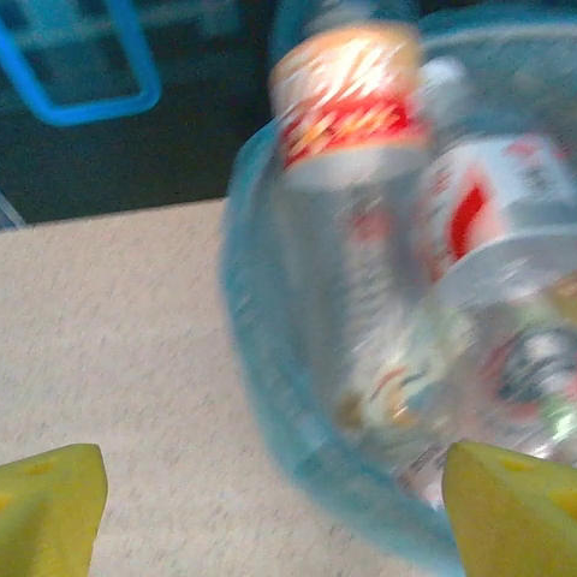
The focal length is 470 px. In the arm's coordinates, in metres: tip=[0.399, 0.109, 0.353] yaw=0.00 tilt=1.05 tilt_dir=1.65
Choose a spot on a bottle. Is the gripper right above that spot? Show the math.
Bottle: pixel (343, 87)
Where the gripper would land: (330, 567)
Offset right in the picture ≈ 0.026 m
Offset up in the picture ≈ 0.136 m
Picture right, in the arm's axes = (cos(yaw), sin(yaw)) = (cos(0.00), sin(0.00)) = (1.000, 0.000)
Picture up, in the arm's axes = (-sin(yaw), cos(yaw)) = (0.000, 1.000)
Move = offset right * picture right + offset up * picture up = 0.026 * (1.000, 0.000) + 0.136 * (0.000, 1.000) = (0.026, 0.136) m
Goal = tip + move = (0.399, 0.109) + (0.026, 0.136) = (0.425, 0.245) m
Length of the move = sqrt(0.026^2 + 0.136^2) = 0.138 m
Lined up (within 0.02 m)? 0.138 >= 0.02, so no
